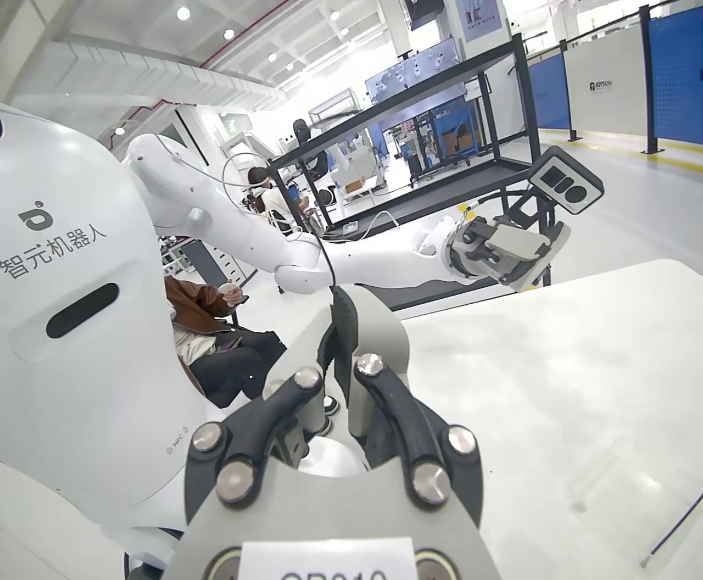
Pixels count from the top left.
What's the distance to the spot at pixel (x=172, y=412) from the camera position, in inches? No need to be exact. 14 in
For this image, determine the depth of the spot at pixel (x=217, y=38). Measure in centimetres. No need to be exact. 350 cm
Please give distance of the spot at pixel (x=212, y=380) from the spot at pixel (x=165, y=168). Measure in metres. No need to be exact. 0.85 m
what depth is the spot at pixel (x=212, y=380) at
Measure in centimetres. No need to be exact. 101 cm
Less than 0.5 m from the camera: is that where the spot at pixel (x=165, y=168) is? Yes
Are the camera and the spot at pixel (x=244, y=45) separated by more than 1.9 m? Yes
